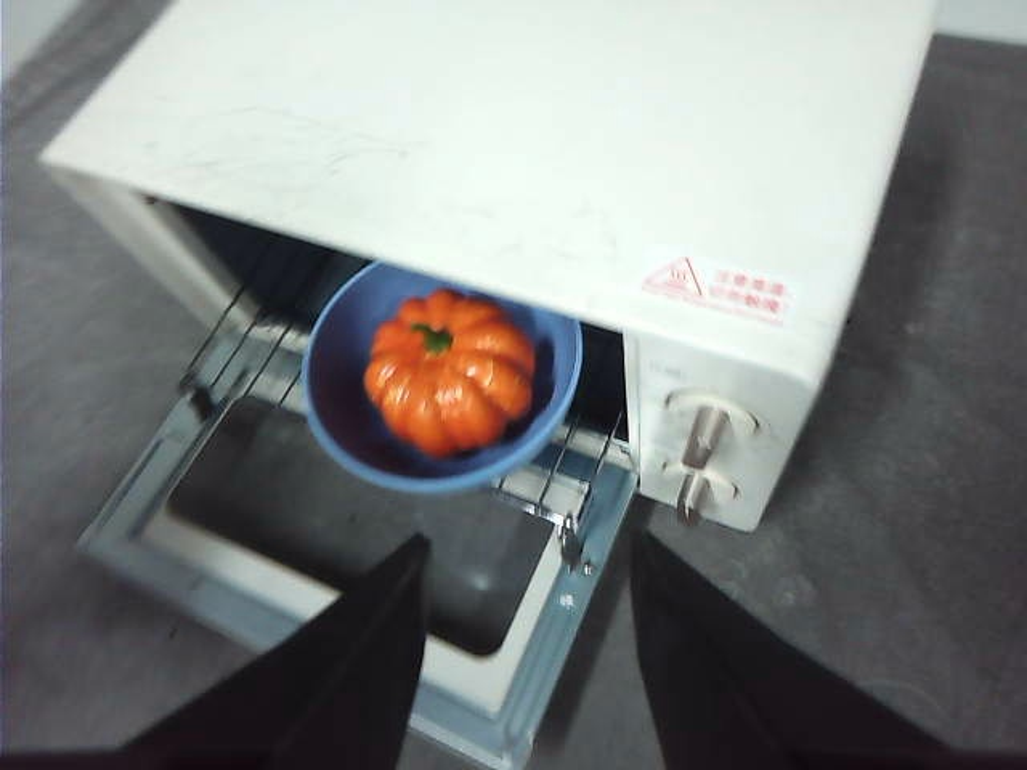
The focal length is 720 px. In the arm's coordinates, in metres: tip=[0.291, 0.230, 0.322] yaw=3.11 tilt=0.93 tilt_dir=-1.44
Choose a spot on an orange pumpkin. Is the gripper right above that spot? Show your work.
Orange pumpkin: pixel (448, 368)
Going straight down, the gripper lands at: (645, 736)
Offset right in the image ≈ -0.068 m
Offset up in the image ≈ 0.135 m
Image right, in the arm's axes = (cos(yaw), sin(yaw)) = (cos(3.11), sin(3.11)) = (-1.000, 0.032)
Image up, in the arm's axes = (-sin(yaw), cos(yaw)) = (-0.032, -1.000)
Move = offset right × image right + offset up × image up = -0.068 × (-1.000, 0.032) + 0.135 × (-0.032, -1.000) = (0.064, -0.137) m
Goal = tip + move = (0.291, 0.230) + (0.064, -0.137) = (0.355, 0.093) m
Distance to move = √(0.064² + (-0.137)²) = 0.151 m
Lined up (within 0.02 m)? 0.151 ≥ 0.02, so no
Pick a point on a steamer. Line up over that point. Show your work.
Steamer: pixel (531, 143)
Going straight down, the gripper lands at: (645, 736)
Offset right in the image ≈ -0.017 m
Offset up in the image ≈ 0.193 m
Image right, in the arm's axes = (cos(yaw), sin(yaw)) = (cos(3.11), sin(3.11)) = (-1.000, 0.032)
Image up, in the arm's axes = (-sin(yaw), cos(yaw)) = (-0.032, -1.000)
Move = offset right × image right + offset up × image up = -0.017 × (-1.000, 0.032) + 0.193 × (-0.032, -1.000) = (0.011, -0.194) m
Goal = tip + move = (0.291, 0.230) + (0.011, -0.194) = (0.302, 0.036) m
Distance to move = √(0.011² + (-0.194)²) = 0.194 m
Already lined up (within 0.02 m)? 0.194 ≥ 0.02, so no
